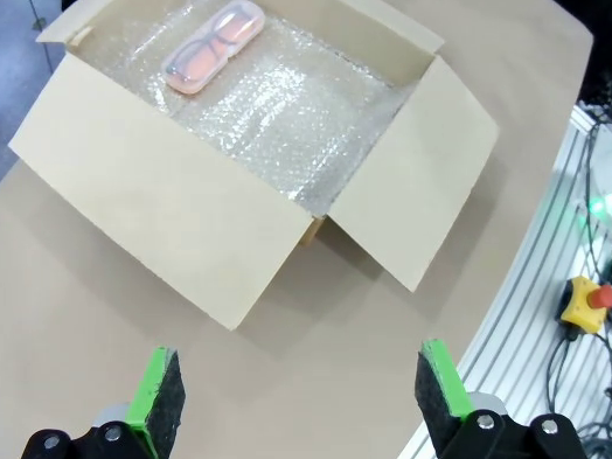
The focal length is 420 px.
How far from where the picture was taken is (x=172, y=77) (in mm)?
497

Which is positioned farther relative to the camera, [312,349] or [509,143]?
[509,143]

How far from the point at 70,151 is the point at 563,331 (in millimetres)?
805

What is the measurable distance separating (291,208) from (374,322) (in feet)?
0.58

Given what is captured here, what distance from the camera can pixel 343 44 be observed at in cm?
53.2

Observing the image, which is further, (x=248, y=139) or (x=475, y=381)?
(x=475, y=381)

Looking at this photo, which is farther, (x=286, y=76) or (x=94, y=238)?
(x=286, y=76)

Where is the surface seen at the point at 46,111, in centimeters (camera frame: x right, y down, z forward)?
(-28.9, -13.4, 39.9)

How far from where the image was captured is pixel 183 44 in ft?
1.65

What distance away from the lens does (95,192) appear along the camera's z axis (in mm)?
390

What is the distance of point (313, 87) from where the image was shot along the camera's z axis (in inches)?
20.99

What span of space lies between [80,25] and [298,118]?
29.8cm

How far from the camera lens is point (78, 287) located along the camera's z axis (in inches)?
17.13

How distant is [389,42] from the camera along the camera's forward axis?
489 millimetres

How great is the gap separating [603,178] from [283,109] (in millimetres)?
679

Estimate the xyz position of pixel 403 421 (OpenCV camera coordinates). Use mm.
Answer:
(113, 217, 441)

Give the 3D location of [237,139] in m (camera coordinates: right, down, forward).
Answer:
(-0.082, -0.109, 0.500)

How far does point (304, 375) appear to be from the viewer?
44.3cm

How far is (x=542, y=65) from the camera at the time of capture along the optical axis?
618mm

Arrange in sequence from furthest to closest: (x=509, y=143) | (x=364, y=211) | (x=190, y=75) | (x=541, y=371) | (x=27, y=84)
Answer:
1. (x=27, y=84)
2. (x=541, y=371)
3. (x=509, y=143)
4. (x=190, y=75)
5. (x=364, y=211)

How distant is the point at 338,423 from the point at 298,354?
0.296 feet

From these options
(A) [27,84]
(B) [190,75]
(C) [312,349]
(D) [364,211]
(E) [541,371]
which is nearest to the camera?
(D) [364,211]

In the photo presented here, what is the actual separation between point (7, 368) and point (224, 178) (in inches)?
13.79
